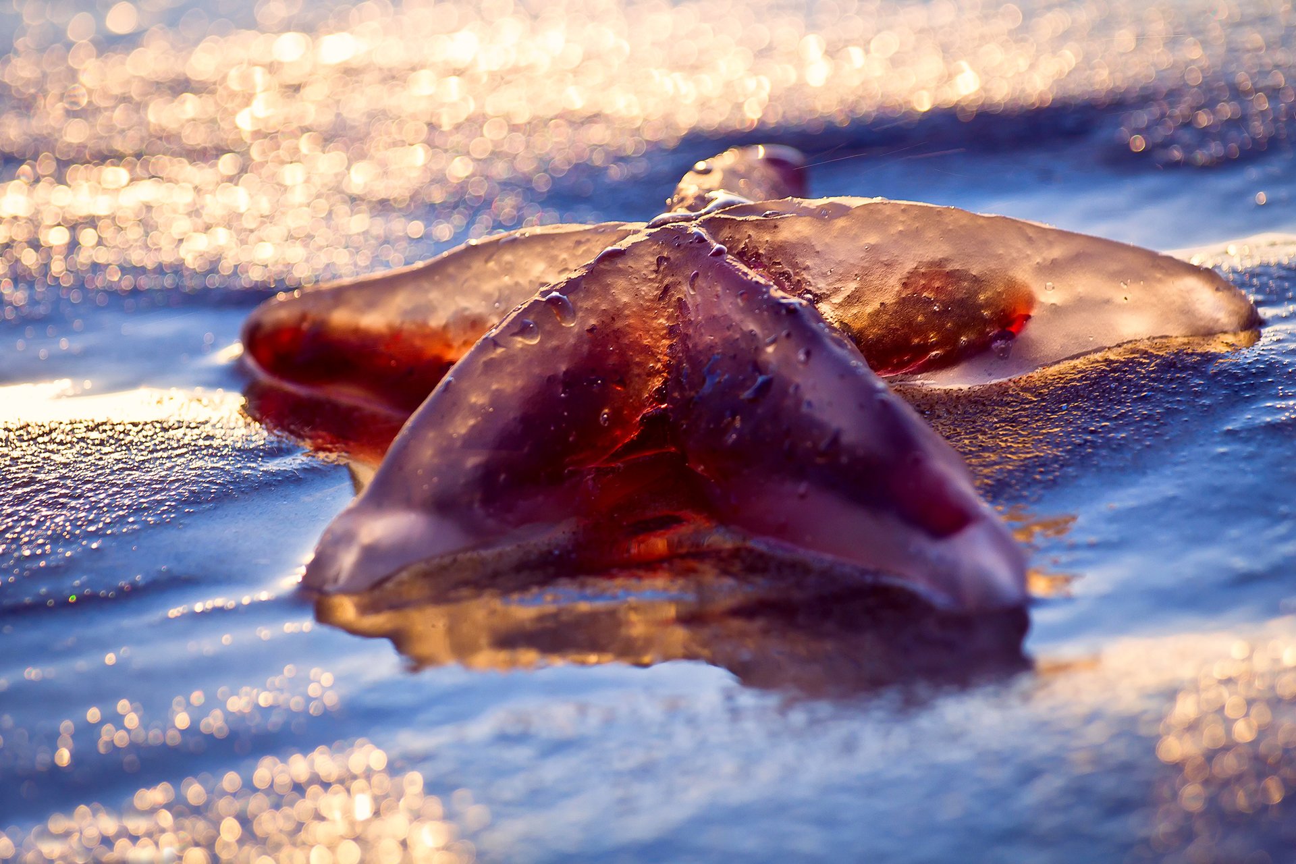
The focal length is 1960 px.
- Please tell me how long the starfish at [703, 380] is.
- approximately 10.0 centimeters
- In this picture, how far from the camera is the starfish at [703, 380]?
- approximately 19.3 centimeters
